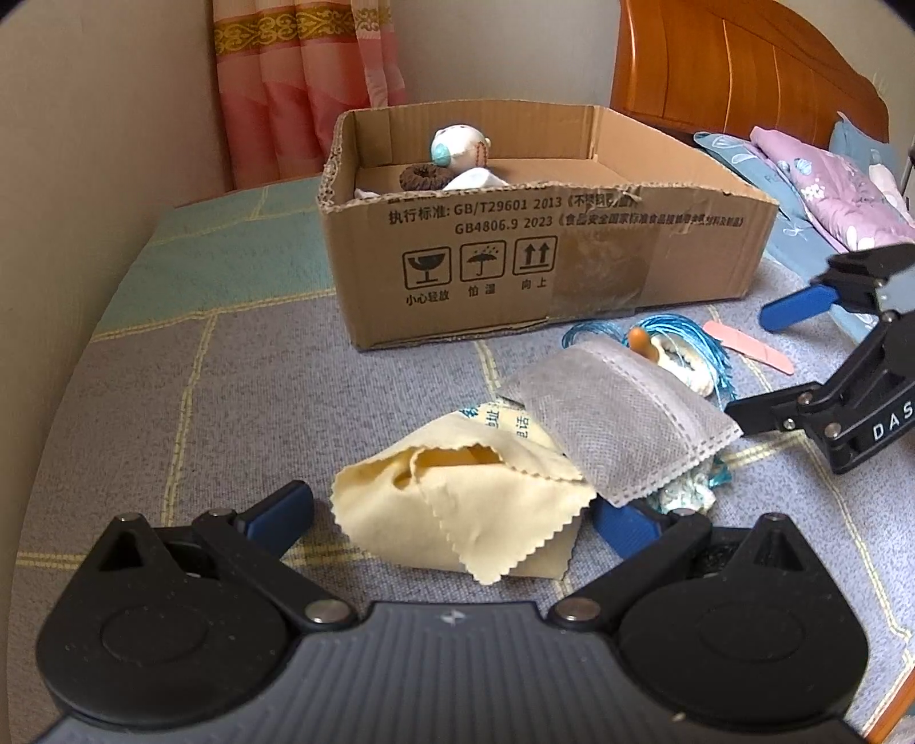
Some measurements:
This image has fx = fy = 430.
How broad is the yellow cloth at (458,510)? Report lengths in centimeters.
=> 7.4
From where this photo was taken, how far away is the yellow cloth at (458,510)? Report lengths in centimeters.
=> 11.9
